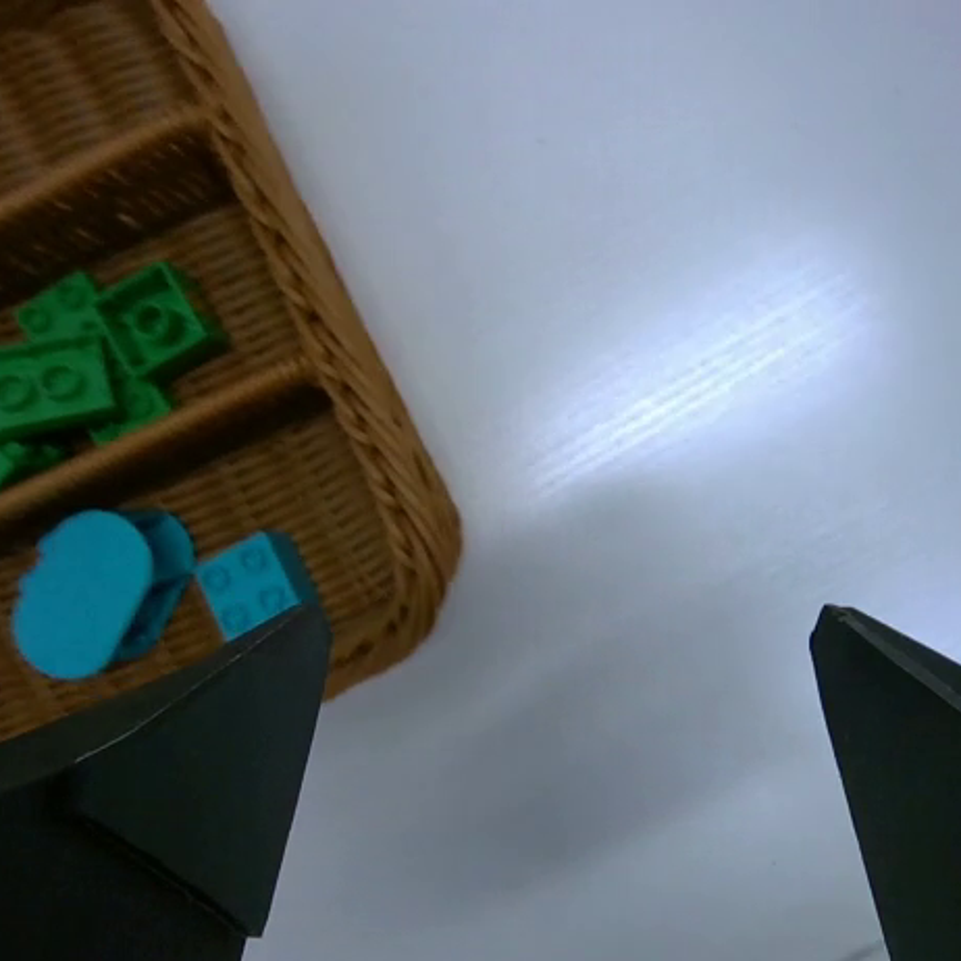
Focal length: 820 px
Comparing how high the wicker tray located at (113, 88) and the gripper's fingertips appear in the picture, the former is higher.
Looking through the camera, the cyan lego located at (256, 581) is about 29.9 cm away.
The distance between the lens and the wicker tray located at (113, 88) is 31.1 cm.
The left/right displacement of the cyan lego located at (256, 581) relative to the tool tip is 11.6 cm to the left.
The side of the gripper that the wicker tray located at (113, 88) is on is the left.
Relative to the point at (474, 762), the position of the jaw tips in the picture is higher.
